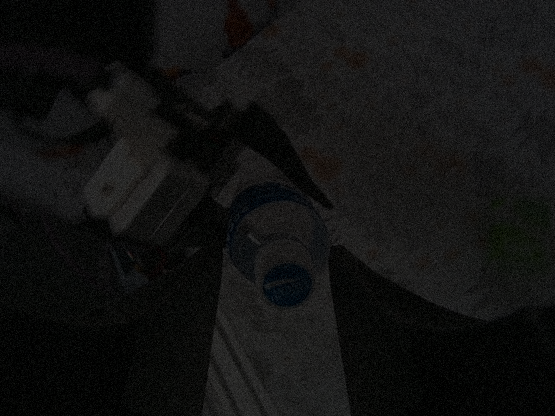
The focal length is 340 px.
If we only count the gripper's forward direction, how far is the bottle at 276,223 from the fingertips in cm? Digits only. 3.9
